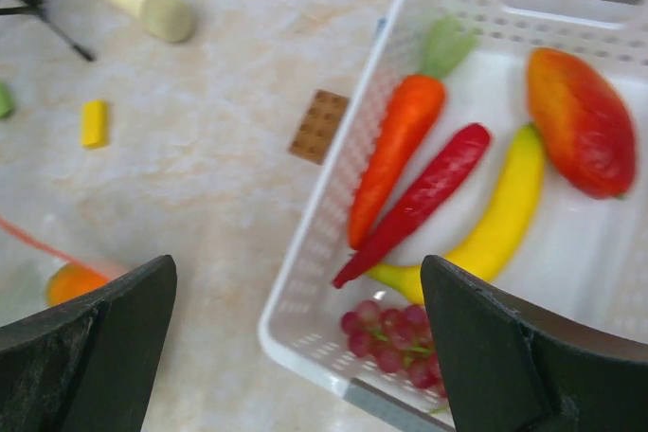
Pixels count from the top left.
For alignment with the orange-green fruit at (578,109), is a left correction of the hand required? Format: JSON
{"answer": false}
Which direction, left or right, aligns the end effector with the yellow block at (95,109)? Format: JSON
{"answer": "left"}
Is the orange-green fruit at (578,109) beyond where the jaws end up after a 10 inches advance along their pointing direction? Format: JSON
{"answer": false}
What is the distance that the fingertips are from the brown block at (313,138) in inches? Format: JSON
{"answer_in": 9.0}
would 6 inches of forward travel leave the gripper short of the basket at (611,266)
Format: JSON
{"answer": false}
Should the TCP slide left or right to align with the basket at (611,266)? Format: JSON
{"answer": "right"}
